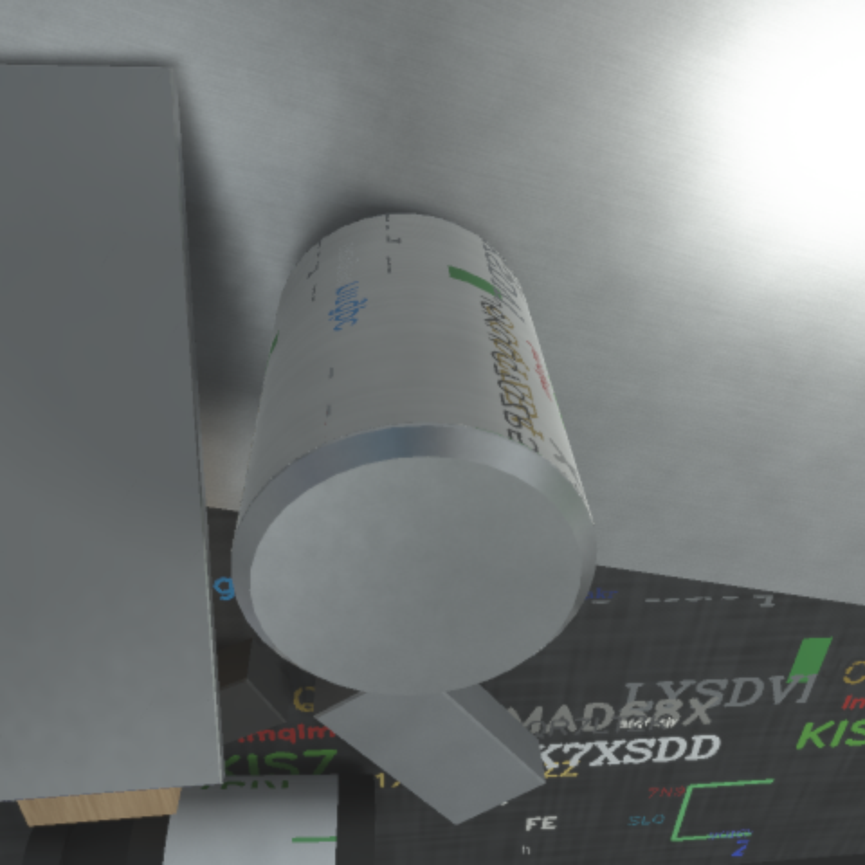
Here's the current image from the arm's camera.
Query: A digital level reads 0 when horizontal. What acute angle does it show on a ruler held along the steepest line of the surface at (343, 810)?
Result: Approx. 89 deg.
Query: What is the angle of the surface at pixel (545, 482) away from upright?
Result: Approx. 46 deg.
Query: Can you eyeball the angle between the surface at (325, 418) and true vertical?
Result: Approx. 0 deg.
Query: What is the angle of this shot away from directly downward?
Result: Approx. 35 deg.
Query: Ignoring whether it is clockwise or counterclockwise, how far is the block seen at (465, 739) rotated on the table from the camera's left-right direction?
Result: Approx. 56 deg.
